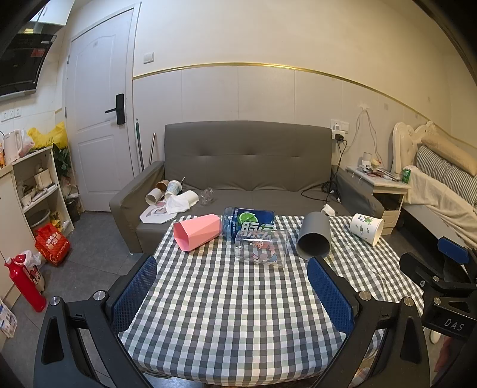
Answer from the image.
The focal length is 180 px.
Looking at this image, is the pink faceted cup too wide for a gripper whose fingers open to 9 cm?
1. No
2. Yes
1
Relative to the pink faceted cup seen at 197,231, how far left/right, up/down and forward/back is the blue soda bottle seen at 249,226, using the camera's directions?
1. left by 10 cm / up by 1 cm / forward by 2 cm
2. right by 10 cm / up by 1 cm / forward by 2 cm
2
